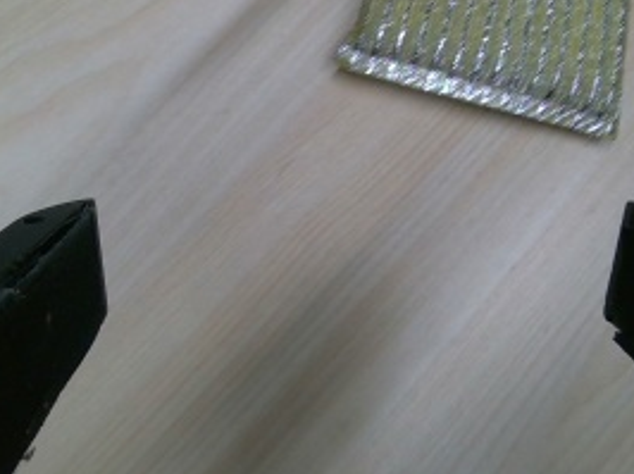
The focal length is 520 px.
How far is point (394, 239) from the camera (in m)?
0.161
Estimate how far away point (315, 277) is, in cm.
15.7
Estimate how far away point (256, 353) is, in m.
0.151
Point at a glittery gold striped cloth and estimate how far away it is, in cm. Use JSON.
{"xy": [492, 29], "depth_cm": 17.6}
